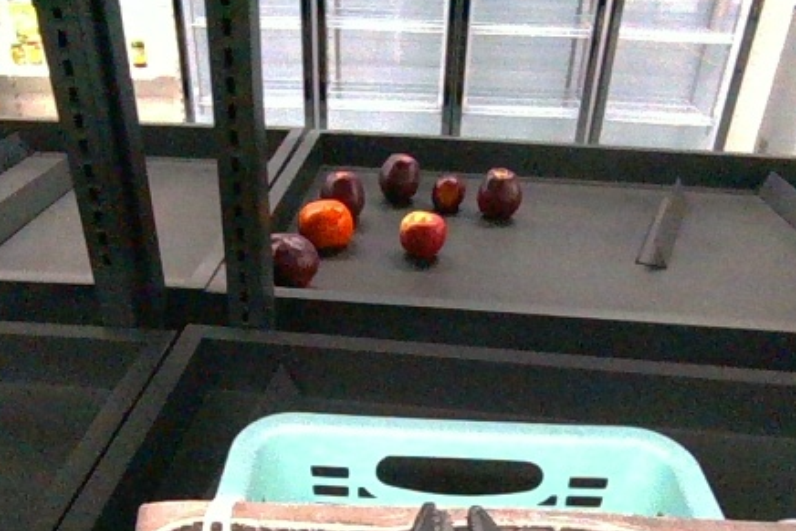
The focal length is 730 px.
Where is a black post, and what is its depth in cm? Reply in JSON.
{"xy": [232, 39], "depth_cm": 64.3}
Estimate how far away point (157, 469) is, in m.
0.676
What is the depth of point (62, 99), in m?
0.689
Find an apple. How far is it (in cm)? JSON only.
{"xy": [424, 227], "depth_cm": 114.0}
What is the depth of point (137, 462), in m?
0.634
